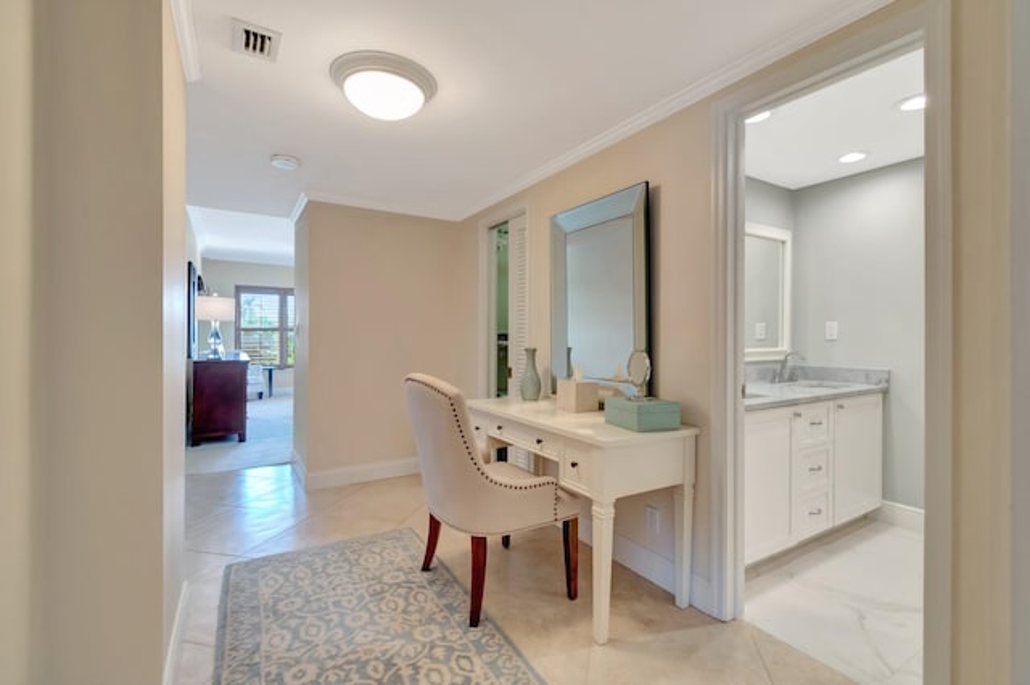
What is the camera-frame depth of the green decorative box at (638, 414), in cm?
182.7
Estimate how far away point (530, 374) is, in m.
2.627
